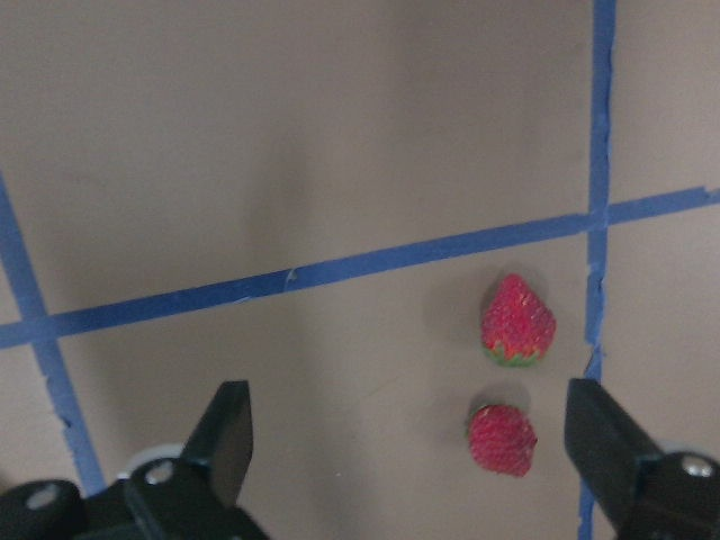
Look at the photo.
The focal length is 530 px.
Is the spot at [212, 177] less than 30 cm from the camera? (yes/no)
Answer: yes
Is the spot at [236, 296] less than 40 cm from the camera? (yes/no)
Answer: yes
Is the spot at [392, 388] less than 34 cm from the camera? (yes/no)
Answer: yes
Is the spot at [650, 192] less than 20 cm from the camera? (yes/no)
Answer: no
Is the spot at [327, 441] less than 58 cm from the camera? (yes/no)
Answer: yes
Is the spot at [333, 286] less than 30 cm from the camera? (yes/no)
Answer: yes
